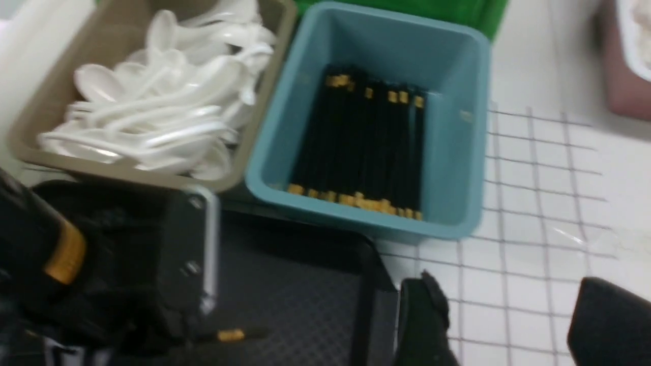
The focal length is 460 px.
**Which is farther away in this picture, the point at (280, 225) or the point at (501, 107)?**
The point at (501, 107).

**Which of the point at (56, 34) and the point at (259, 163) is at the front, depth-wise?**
The point at (259, 163).

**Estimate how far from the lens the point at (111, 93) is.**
507 millimeters.

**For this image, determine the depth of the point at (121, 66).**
533 millimeters.

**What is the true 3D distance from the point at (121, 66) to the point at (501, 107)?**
485 millimeters.

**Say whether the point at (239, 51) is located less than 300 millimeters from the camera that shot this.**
No.

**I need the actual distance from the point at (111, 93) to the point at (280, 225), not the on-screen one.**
235 millimeters.

